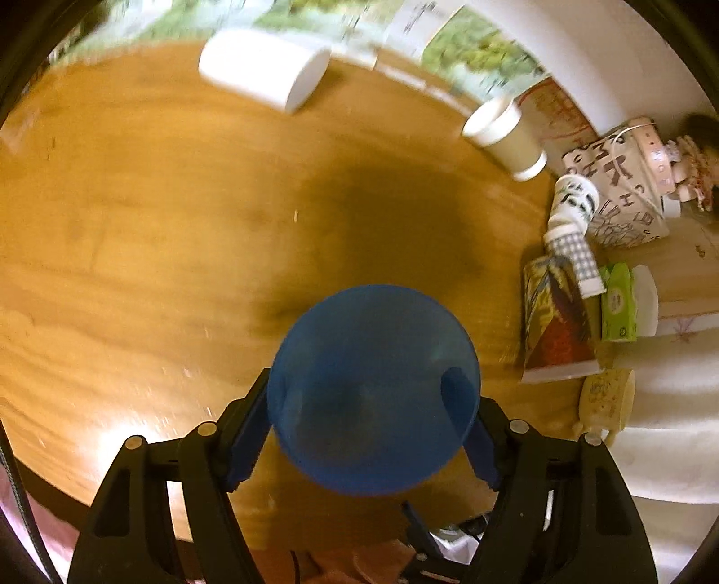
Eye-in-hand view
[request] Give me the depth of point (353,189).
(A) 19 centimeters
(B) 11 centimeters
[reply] (A) 19 centimeters
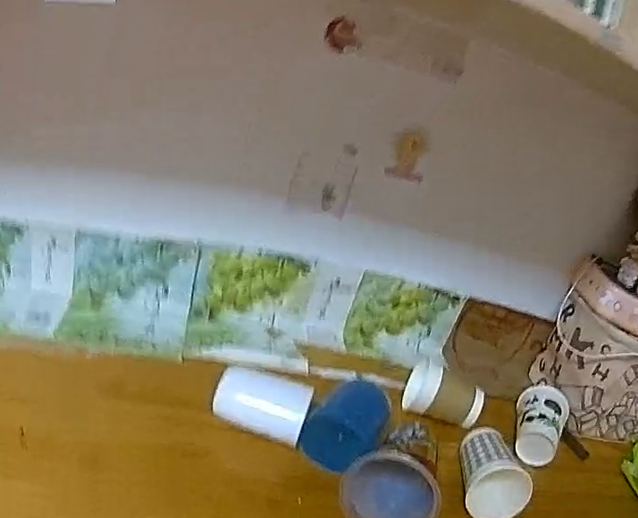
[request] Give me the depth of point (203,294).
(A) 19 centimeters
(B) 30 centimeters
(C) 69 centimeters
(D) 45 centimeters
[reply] (C) 69 centimeters
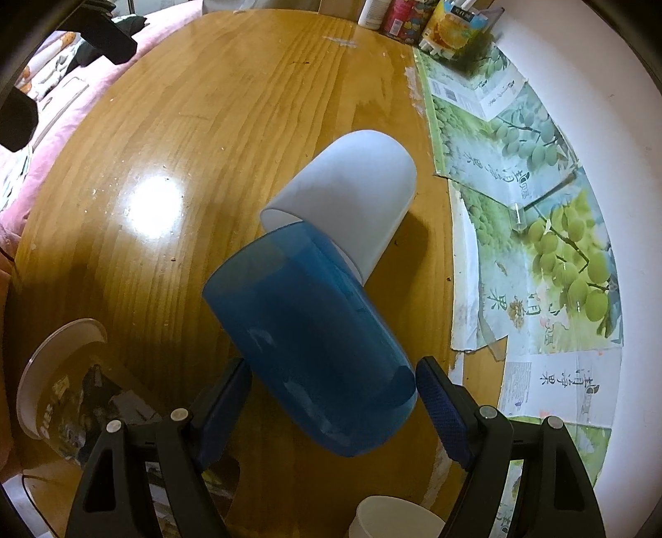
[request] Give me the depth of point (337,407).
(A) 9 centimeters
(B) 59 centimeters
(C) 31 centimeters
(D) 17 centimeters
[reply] (A) 9 centimeters
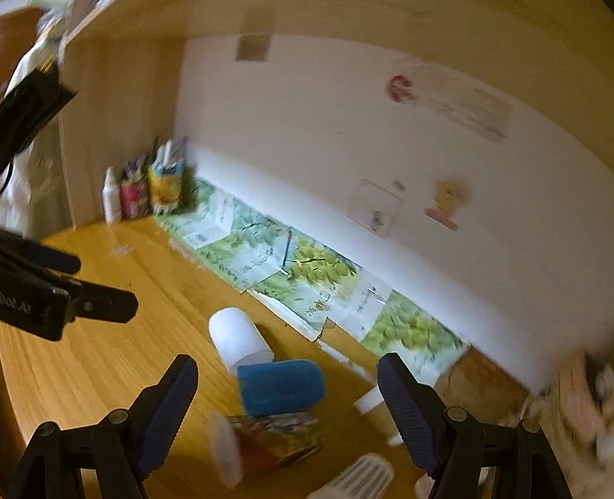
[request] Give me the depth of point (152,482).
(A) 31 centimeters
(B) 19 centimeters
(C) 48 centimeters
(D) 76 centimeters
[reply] (B) 19 centimeters
